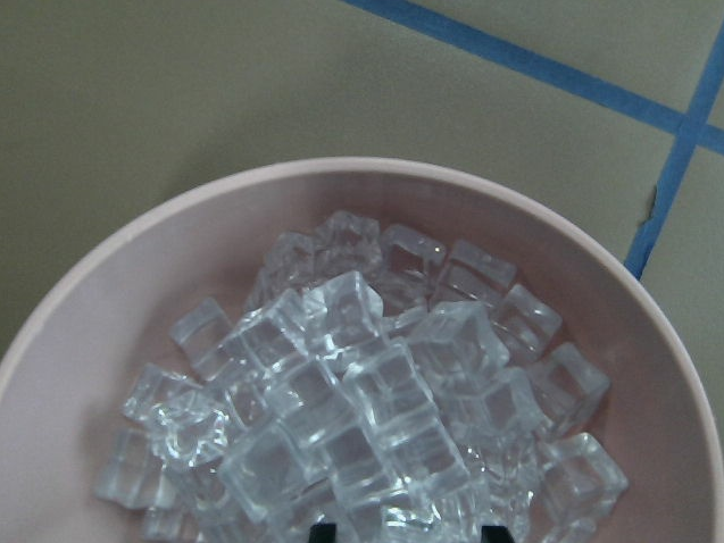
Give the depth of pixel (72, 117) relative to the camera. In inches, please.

8.7

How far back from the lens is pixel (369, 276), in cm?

18.0

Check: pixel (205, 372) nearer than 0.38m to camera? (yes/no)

yes

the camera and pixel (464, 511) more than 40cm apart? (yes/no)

no

